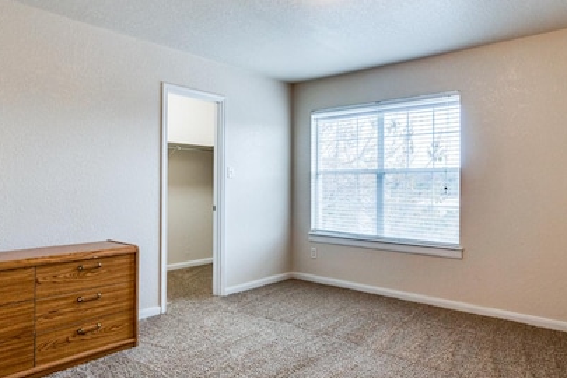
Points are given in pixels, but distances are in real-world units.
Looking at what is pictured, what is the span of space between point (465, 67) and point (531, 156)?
99 centimetres

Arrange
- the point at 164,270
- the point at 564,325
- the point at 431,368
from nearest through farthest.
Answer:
the point at 431,368 → the point at 564,325 → the point at 164,270

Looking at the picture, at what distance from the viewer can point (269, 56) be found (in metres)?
4.02

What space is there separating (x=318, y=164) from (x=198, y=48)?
1.86 metres

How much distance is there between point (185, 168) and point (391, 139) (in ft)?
9.41

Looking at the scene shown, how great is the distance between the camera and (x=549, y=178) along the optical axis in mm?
3181

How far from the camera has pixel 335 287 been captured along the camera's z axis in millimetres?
4601

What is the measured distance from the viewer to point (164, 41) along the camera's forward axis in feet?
12.2

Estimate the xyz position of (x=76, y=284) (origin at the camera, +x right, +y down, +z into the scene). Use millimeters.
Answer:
(-1317, 616, 2802)

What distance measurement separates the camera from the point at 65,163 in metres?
3.28

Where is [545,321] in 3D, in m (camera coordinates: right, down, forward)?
(2.12, 1.07, 3.20)

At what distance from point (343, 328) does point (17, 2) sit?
334 cm

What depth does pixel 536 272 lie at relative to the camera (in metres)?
3.25

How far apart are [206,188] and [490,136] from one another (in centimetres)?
380

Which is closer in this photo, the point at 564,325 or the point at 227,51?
the point at 564,325

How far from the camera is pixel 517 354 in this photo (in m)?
2.71

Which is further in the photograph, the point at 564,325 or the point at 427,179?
the point at 427,179

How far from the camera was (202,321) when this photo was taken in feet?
11.8

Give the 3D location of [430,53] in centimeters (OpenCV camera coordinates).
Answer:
(139, -127, 380)

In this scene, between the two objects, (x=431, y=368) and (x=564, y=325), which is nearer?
(x=431, y=368)

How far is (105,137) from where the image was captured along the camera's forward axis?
349 cm

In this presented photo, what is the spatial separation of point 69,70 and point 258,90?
6.40 ft

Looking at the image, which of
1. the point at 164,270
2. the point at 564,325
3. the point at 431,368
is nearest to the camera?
the point at 431,368
